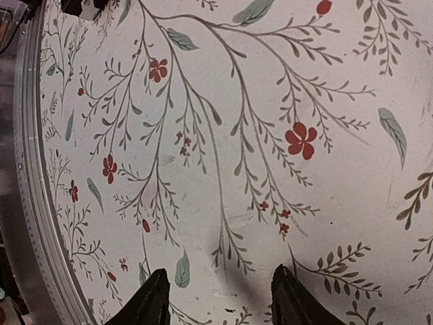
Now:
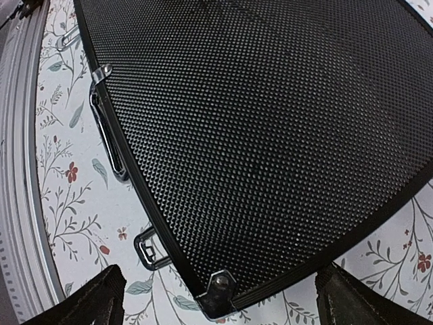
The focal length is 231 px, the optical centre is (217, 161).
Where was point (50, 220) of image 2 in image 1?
[66, 237]
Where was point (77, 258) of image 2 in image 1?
[92, 278]
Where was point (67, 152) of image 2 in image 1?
[67, 168]
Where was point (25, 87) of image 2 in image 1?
[32, 95]
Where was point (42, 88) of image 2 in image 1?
[43, 96]
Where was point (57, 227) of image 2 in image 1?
[72, 245]
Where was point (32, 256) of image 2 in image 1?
[60, 268]
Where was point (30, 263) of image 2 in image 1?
[59, 273]
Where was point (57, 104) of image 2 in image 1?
[54, 113]
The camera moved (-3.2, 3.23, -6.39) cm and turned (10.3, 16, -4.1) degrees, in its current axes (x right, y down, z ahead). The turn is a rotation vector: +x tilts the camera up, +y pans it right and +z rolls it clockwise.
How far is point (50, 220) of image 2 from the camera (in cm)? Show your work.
In image 1: (66, 237)
Lens distortion: too large to triangulate
Depth ≈ 18.9 cm
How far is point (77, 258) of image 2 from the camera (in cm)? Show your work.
In image 1: (92, 278)
Lens distortion: too large to triangulate
Depth ≈ 17.5 cm
